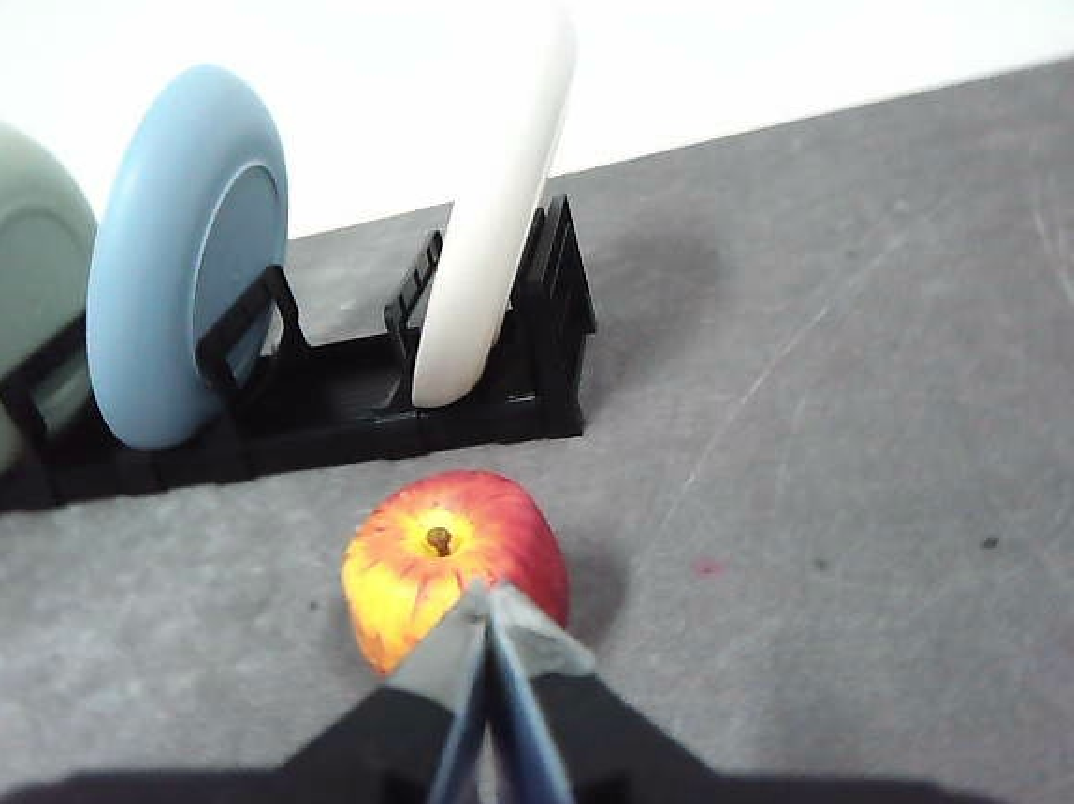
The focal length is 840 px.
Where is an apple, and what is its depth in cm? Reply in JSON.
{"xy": [440, 563], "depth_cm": 24.9}
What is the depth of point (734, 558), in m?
0.303
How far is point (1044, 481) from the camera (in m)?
0.291
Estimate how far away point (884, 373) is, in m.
0.369
